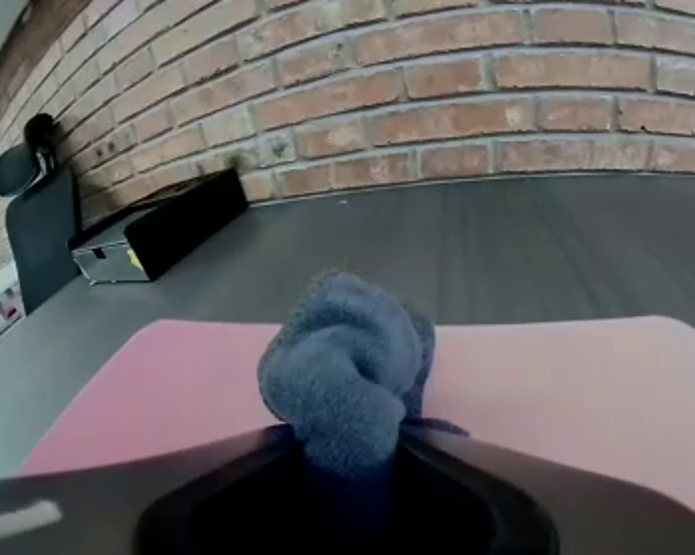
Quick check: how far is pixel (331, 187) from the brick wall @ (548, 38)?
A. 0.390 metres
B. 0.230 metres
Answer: A
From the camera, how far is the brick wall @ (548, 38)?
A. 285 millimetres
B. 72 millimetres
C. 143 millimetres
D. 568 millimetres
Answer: A
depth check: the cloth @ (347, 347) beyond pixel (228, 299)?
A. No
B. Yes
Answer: A
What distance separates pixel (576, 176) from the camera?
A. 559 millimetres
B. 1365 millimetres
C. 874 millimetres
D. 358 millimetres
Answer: D
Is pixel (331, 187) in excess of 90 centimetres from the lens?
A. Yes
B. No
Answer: B
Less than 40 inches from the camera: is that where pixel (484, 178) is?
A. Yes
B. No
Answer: A
